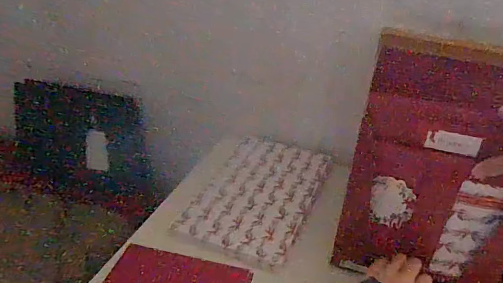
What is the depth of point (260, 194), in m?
0.634
